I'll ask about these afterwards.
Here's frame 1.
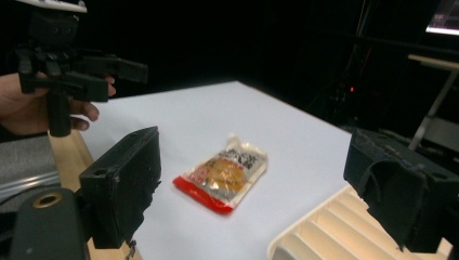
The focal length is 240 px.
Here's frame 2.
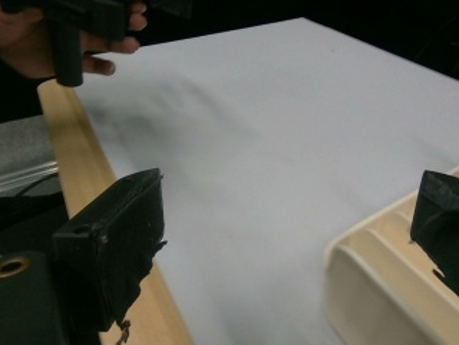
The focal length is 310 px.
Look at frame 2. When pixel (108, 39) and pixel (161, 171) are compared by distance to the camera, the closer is pixel (108, 39).
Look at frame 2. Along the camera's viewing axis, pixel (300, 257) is 23.5 cm out.
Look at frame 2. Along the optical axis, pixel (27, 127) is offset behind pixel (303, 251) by 129.9 cm.
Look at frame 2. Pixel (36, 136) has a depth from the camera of 148.5 cm.
